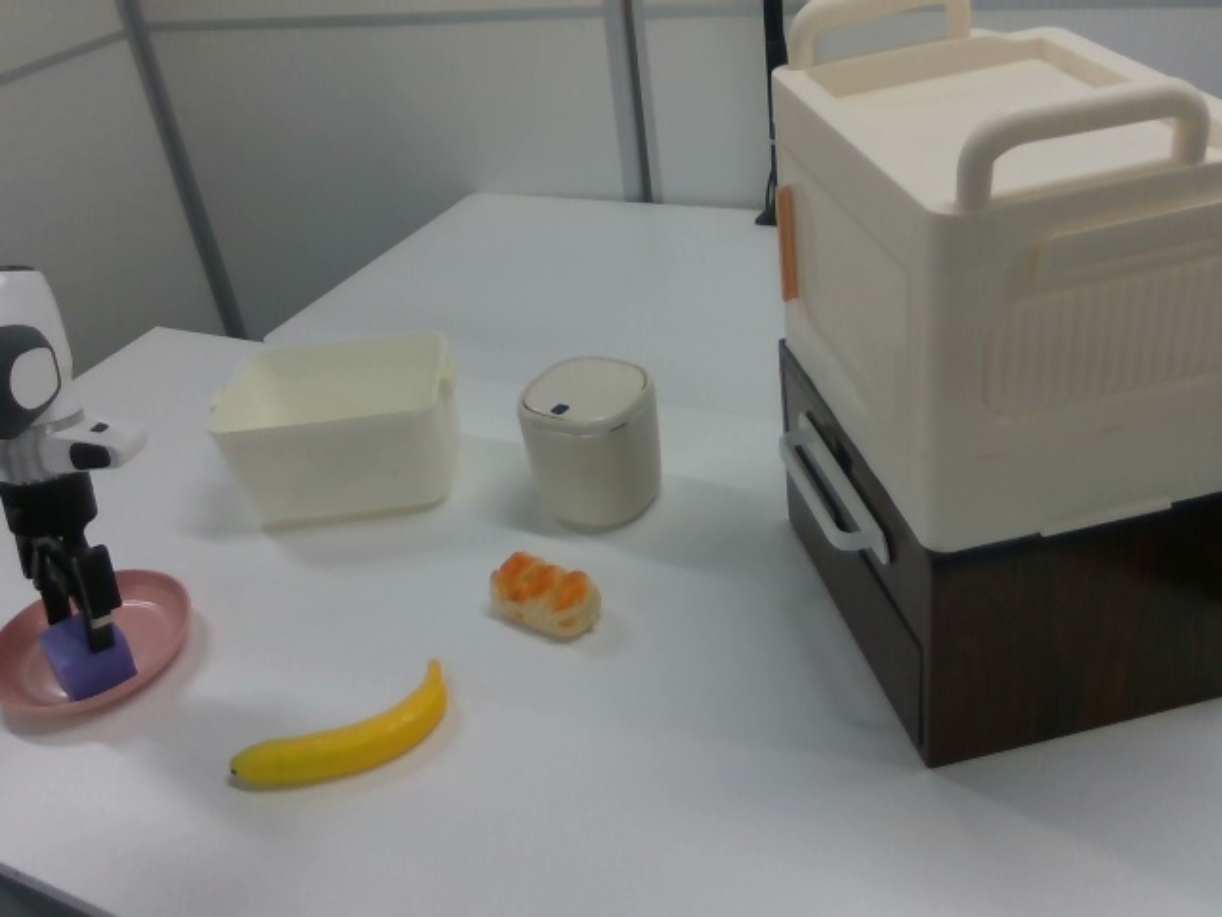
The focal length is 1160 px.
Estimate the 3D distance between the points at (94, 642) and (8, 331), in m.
0.30
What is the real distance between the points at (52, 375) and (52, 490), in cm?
11.5
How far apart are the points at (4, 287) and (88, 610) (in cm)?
28.6
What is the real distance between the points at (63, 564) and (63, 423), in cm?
13.1
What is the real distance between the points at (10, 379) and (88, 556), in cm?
19.0
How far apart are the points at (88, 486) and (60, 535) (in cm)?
5.1
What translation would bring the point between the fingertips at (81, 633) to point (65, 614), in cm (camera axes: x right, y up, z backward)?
-2.8, 1.4, -3.0
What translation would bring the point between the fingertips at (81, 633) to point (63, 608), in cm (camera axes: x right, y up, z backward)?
-2.9, 2.0, -2.7
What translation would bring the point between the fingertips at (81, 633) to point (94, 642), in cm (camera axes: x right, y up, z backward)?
3.1, -0.3, 4.0
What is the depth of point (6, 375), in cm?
89.4
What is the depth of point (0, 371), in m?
0.89
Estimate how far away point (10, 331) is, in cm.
92.2
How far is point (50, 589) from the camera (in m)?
1.11
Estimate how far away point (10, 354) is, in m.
0.90
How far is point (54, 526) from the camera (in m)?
1.02
